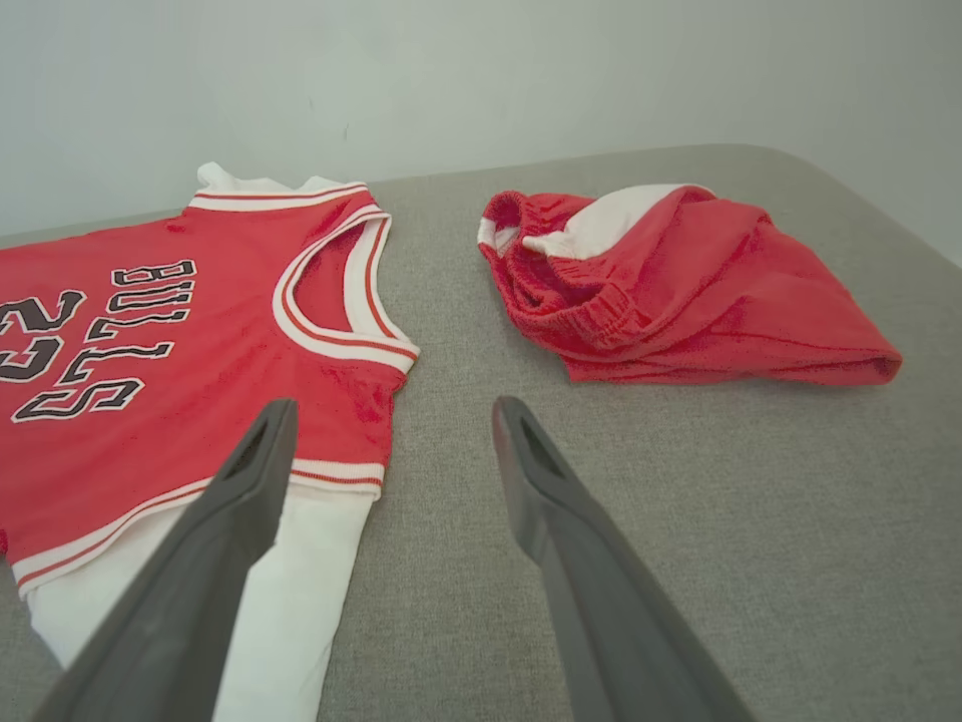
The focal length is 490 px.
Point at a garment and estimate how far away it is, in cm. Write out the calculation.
Position in the image: (657, 284)
Opposite edges: (495, 282), (840, 285)
Size in the image = √((840 - 495)² + (285 - 282)²) = 345 px
Physical size ≈ 16.5 cm
Depth = focal length · physical size / size in the image = 490 · 16.5 / 345 = 23.4 cm
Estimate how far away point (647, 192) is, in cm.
28.7
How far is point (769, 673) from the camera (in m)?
0.156
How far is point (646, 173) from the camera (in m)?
0.394
